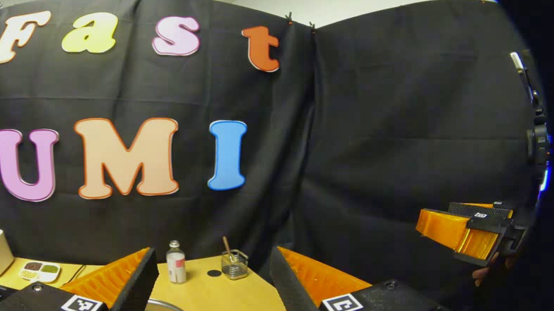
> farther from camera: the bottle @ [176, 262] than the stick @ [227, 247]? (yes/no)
No
